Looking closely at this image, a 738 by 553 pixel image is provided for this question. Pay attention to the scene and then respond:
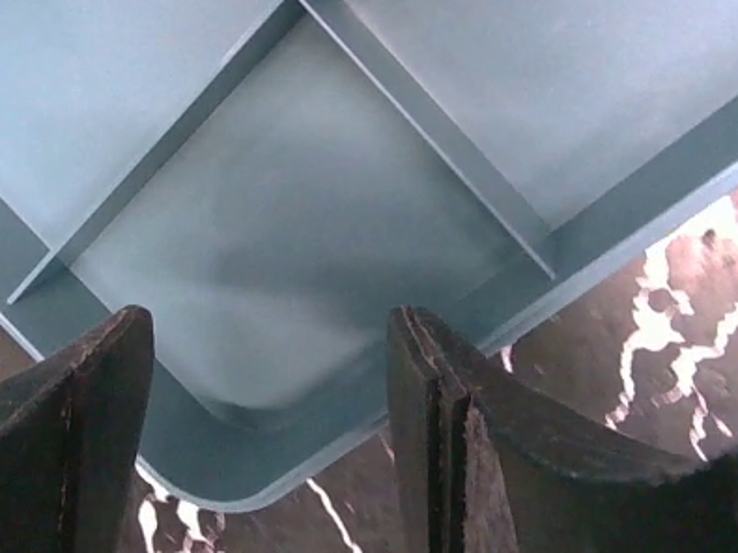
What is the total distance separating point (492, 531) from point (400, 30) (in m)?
0.11

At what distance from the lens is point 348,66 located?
158 millimetres

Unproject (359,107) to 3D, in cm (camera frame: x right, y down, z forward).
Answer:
(-0.2, -3.7, 16.2)

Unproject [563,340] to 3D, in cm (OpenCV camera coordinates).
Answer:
(4.5, 1.5, 17.6)

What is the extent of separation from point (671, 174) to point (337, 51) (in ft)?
0.24

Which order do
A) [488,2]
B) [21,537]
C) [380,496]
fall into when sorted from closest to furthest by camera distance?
[21,537]
[488,2]
[380,496]

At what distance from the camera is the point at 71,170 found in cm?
18.1

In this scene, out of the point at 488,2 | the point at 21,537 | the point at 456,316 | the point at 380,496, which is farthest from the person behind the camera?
the point at 380,496

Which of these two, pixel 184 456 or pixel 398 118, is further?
pixel 184 456

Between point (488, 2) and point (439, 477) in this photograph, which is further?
point (488, 2)

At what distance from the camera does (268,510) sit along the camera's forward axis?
21.5 cm

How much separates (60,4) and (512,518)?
0.16 m

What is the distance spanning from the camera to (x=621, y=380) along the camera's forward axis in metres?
0.18

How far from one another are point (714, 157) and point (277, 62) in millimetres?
90

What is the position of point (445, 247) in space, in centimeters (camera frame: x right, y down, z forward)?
(1.7, -0.7, 17.0)

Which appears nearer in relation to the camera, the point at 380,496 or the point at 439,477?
the point at 439,477

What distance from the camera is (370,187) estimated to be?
16.8 cm

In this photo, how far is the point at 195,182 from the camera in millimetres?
176

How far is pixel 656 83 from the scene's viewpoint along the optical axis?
0.15 meters

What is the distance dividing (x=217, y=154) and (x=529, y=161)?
72 millimetres

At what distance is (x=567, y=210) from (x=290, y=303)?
69mm

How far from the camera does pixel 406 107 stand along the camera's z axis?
0.15 m

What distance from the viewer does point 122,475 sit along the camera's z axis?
123mm
